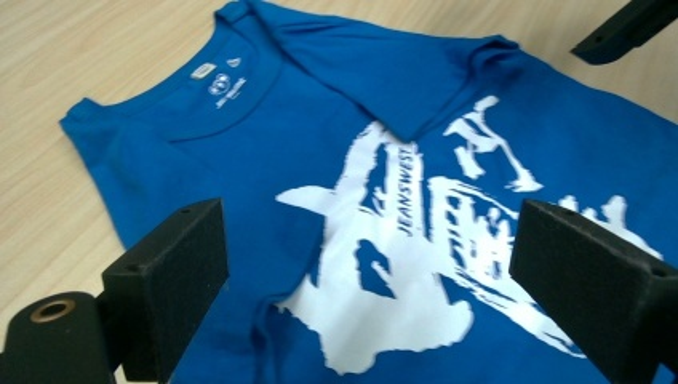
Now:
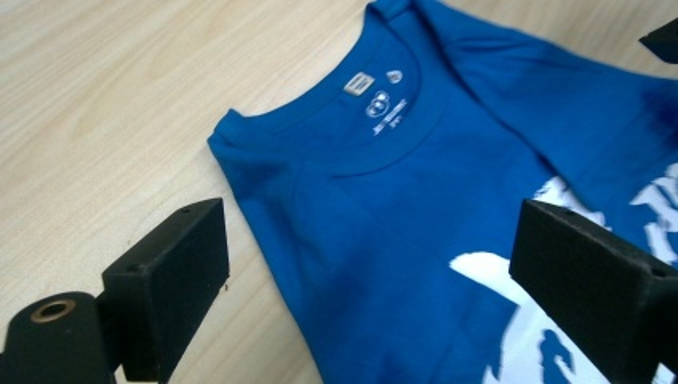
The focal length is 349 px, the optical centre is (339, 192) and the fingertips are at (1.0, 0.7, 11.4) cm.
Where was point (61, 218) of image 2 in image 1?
out of view
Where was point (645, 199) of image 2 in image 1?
[454, 129]
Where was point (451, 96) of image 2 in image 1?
[283, 71]
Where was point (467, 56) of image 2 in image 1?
[292, 38]
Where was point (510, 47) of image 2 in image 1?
[328, 27]
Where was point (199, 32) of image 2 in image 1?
[71, 50]
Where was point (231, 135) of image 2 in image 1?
[82, 116]
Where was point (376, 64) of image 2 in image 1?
[221, 56]
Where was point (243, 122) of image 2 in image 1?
[100, 109]
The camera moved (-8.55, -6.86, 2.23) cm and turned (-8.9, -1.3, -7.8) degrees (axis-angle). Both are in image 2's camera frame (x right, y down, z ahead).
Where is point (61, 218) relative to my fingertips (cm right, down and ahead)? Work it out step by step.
Match in image 1: out of view, so can't triangulate
Estimated depth ≈ 17.2 cm
Right of the camera ≈ -13.9 cm
Down from the camera ≈ 1.3 cm
Offset = (right, down, depth) - fingertips = (-13.9, 1.3, 17.2) - (1.0, 0.7, 11.4) = (-14.9, 0.6, 5.8) cm
Would closing now pinch that exact spot? no
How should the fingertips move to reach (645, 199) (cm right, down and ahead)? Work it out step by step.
Match in image 1: (454, 129)
Lens distortion: small
Corrected for the turn = (454, 129) rotated by (8.9, 1.3, 7.8) degrees = (479, 88)
Disparity in x = 479 - 645 = -166 px
Pixels from centre = 479 - 339 = 140 px
Depth = (focal length × move right - pixels from centre × move ahead) / disparity = (349 × (-8.55) - 140 × 2.23) / (-166) = (-2983.95 - 312.2) / (-166) = -3296.15 / (-166) = 19.9 cm
Right of the camera ≈ 17.7 cm
Down from the camera ≈ 0.4 cm
Offset = (right, down, depth) - fingertips = (17.7, 0.4, 19.9) - (1.0, 0.7, 11.4) = (16.7, -0.3, 8.5) cm
Would closing now pinch that exact spot? no
